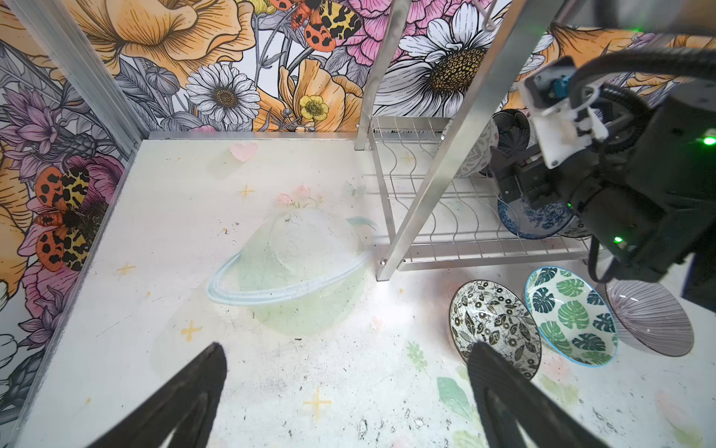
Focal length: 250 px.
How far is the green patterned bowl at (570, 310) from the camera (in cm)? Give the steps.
Actual span ≈ 9.6 cm
Edges: (547, 341), (596, 292)
Span in the image = √((596 - 547)² + (341 - 292)²) = 69 px
Depth = focal length · actual span / span in the image = 250 · 9.6 / 69 = 34.8 cm
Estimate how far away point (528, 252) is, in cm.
45.1
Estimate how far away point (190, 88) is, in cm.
46.2
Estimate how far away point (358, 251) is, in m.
0.413
